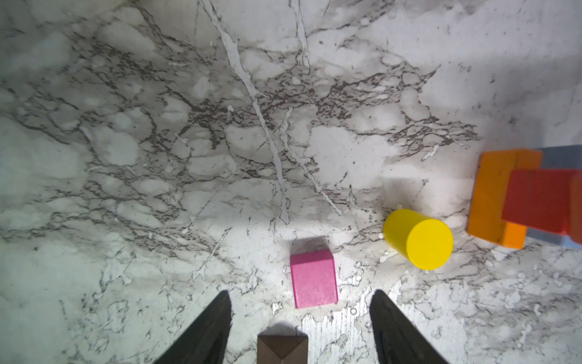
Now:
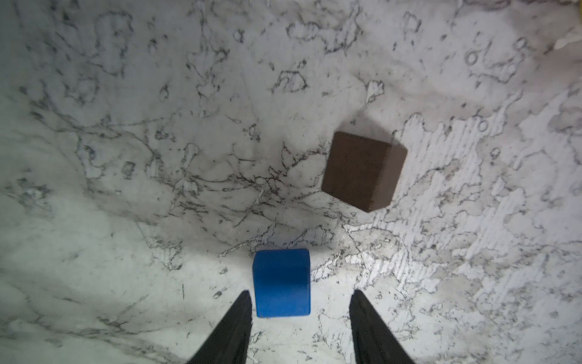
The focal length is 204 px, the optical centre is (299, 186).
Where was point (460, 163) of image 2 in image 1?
[347, 335]
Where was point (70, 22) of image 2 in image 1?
[94, 312]
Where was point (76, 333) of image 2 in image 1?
out of view
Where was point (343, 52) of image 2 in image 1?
[252, 292]
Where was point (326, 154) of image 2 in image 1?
[255, 349]
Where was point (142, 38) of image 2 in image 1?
[134, 310]
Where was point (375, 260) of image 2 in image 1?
out of view
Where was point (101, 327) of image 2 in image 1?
out of view
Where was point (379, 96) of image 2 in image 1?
[280, 309]
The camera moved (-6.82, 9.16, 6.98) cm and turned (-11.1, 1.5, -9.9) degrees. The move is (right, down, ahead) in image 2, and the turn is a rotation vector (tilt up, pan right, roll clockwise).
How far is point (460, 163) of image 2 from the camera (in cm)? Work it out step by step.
Match in image 1: (347, 335)
Lens distortion: small, but non-square pixels can throw off triangulation
Depth by eye ~ 10.7 cm
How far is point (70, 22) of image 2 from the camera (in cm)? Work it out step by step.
Match in image 1: (94, 312)
Lens distortion: small, but non-square pixels can throw off triangulation
Depth by eye ~ 8.4 cm
